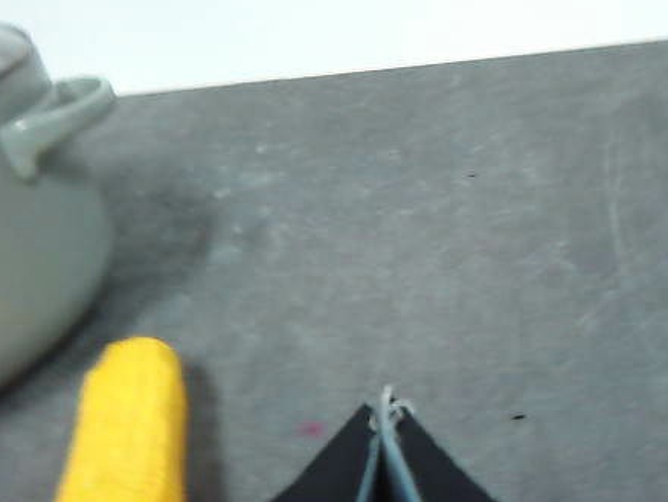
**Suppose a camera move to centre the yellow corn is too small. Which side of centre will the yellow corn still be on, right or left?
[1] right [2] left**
2

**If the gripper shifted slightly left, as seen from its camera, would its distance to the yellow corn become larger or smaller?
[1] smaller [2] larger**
1

